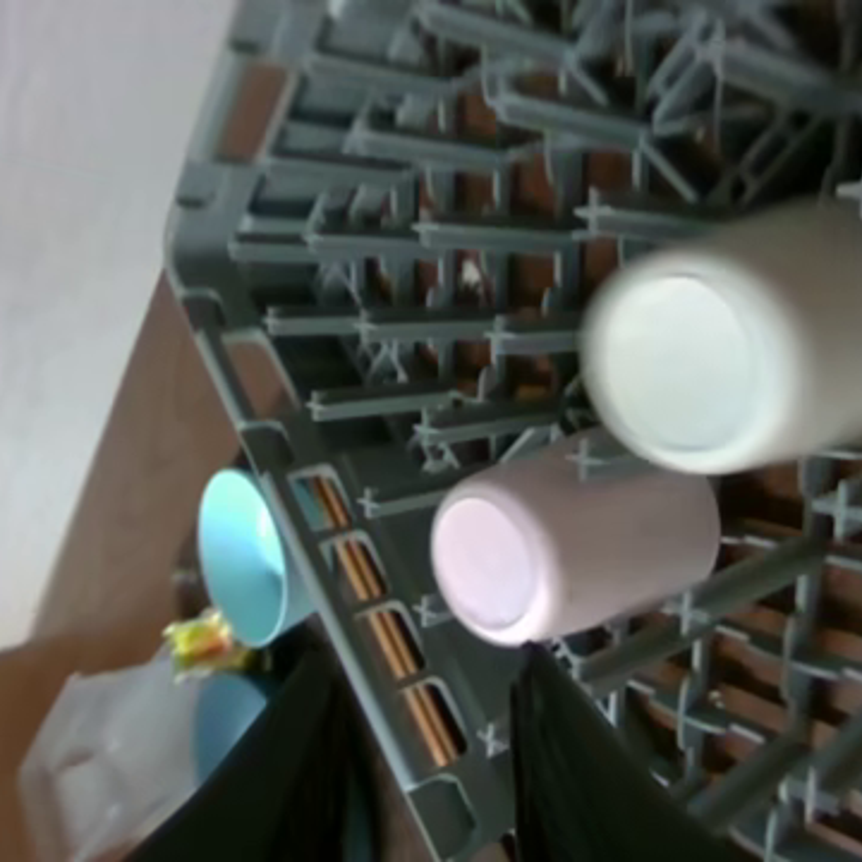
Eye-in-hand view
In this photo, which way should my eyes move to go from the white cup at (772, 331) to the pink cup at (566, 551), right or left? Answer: Left
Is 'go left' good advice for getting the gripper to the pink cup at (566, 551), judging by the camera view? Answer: No
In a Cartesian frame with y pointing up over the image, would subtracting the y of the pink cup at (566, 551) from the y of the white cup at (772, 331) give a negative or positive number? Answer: Positive
